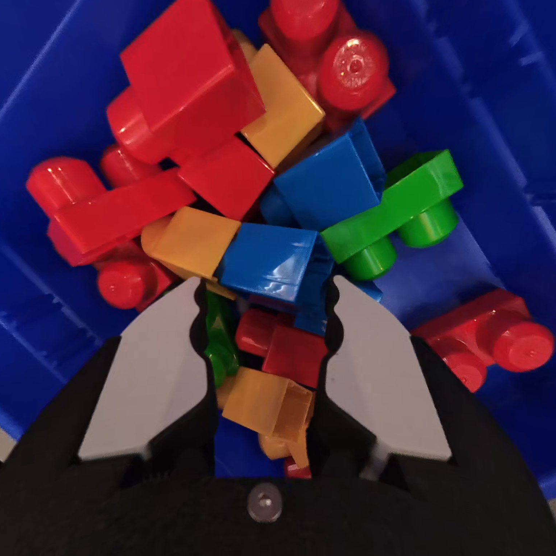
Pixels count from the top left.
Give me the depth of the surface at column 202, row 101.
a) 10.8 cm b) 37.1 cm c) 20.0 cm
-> a)
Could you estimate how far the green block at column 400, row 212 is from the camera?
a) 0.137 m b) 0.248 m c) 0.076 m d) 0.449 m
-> a)
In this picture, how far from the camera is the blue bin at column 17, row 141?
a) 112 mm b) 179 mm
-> a)
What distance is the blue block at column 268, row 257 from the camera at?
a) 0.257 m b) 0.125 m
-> b)
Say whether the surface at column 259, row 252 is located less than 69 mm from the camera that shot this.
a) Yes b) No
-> b)
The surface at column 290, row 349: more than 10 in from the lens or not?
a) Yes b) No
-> b)
